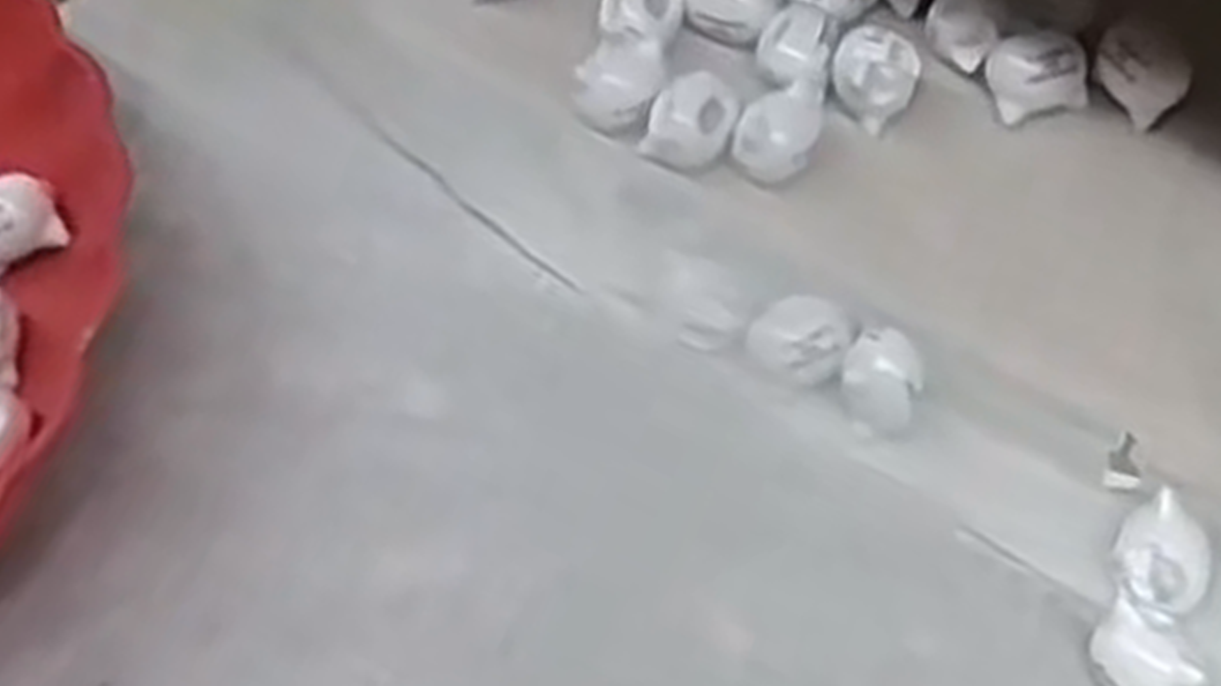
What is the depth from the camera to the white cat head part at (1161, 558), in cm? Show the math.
Opposite edges: (1129, 513), (1201, 601)
Physical size parallel to the image plane: about 2.5 cm
Size in pixels = sqrt((1201 - 1129)^2 + (601 - 513)^2) = 114 px
Focal length: about 1750 px
Depth = focal length * physical size / size in pixels = 1750 * 2.5 / 114 = 38.4 cm
